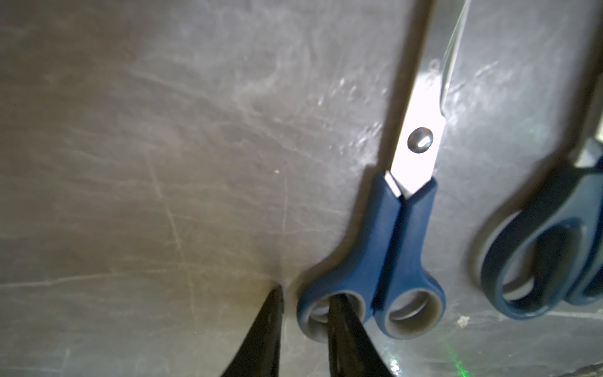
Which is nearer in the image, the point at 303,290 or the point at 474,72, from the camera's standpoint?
the point at 474,72

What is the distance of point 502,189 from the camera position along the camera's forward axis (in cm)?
7.9

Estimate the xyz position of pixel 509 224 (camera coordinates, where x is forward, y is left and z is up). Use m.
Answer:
(0.084, -0.082, -0.016)

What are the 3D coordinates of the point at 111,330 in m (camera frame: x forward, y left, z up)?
(0.097, 0.088, -0.063)

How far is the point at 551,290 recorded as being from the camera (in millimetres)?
95

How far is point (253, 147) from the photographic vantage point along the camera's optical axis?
65mm

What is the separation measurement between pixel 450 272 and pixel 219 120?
0.11m

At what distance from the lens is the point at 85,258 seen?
0.08 meters

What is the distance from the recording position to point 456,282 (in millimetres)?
100

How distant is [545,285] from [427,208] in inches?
3.02

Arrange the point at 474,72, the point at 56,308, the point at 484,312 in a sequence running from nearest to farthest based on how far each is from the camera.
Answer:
the point at 474,72, the point at 56,308, the point at 484,312

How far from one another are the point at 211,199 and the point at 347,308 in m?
0.06

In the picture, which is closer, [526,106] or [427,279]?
[526,106]

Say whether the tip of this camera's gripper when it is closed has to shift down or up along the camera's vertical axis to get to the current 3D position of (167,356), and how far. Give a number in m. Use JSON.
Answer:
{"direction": "down", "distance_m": 0.033}

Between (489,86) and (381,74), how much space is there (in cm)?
3.4

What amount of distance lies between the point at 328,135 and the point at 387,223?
0.04 m

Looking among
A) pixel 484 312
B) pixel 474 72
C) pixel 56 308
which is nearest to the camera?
pixel 474 72

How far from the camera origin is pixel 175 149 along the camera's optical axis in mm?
64

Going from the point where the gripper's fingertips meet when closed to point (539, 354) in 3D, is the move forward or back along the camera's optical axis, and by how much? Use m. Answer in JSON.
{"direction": "forward", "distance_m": 0.042}

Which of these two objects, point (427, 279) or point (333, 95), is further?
point (427, 279)

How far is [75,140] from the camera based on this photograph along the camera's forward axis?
0.199 feet

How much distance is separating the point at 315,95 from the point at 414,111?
3.0 cm

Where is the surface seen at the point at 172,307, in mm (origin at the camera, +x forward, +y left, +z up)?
(93, 58, -52)

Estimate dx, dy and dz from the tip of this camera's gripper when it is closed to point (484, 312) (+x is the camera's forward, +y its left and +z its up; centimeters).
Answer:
(1.7, -9.7, -1.5)

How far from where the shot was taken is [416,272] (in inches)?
3.35

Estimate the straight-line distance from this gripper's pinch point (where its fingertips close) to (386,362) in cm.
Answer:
7.8

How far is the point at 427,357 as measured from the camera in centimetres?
12.8
